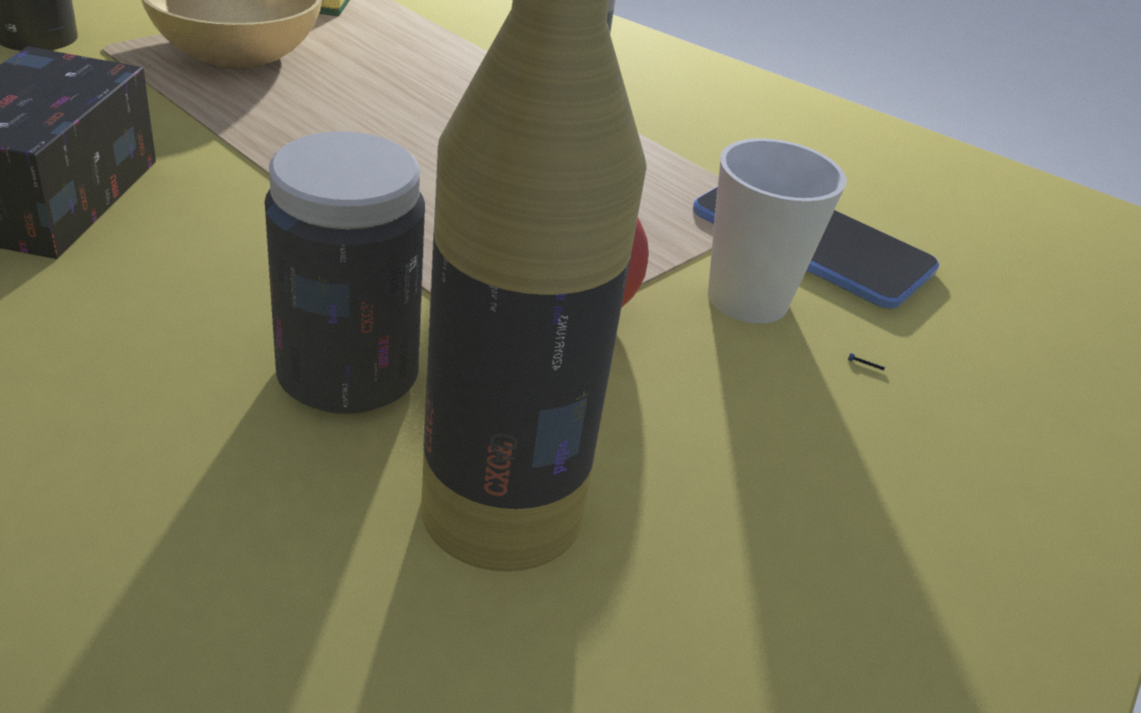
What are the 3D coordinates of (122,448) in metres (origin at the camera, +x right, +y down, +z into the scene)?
(-0.211, 0.043, 0.502)

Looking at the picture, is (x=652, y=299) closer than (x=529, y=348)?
No

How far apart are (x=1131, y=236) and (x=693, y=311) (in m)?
0.376

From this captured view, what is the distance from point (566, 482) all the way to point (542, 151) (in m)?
0.156

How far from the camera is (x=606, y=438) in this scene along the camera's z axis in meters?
0.548

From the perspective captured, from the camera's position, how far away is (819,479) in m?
0.542

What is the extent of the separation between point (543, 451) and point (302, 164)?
0.572ft

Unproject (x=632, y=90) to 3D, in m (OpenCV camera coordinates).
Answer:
(0.052, -0.222, 0.890)

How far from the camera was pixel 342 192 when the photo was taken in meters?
0.466

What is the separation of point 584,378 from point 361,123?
0.439m

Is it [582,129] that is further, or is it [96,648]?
[96,648]

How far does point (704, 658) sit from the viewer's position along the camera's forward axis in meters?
0.447

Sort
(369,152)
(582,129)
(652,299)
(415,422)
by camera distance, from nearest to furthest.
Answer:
(582,129) < (369,152) < (415,422) < (652,299)

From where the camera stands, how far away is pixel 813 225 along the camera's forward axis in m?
0.597

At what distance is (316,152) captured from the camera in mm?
491

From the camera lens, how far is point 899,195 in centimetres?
79.8

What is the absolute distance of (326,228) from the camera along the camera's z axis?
1.541 feet
